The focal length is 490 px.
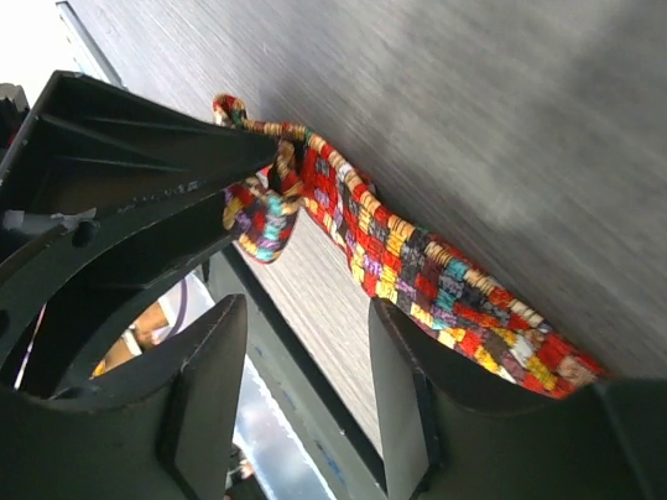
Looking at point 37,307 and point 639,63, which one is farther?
point 37,307

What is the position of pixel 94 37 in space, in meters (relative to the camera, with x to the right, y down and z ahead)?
(-0.235, -0.209, 0.463)

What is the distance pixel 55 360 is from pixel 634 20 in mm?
175

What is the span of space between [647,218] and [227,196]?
0.141m

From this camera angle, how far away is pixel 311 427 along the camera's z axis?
36.4cm

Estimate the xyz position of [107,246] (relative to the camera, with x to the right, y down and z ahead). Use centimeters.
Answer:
(-6.8, -0.1, 14.3)

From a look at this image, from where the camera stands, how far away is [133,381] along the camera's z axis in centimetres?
7.6

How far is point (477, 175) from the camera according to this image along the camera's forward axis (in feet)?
0.411

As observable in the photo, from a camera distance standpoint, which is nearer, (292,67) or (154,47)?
(292,67)

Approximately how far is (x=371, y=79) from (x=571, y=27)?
0.063 meters

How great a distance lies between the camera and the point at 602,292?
0.109m

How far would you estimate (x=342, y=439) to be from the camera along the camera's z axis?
31.6 cm

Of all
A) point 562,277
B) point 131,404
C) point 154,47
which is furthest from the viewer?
point 154,47

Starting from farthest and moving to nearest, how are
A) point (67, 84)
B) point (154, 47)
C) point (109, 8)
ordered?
point (109, 8) > point (154, 47) > point (67, 84)

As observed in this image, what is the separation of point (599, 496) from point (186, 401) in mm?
59

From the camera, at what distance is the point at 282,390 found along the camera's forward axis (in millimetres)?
388

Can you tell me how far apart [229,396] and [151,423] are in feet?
0.181

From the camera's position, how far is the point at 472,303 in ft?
0.444

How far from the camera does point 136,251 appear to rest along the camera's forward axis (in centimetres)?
17.9

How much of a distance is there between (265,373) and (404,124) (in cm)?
31.6

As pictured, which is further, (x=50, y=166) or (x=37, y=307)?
(x=50, y=166)

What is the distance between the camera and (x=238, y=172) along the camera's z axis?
0.169 metres

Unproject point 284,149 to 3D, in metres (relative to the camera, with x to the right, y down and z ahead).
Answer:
(-0.019, -0.038, 0.184)
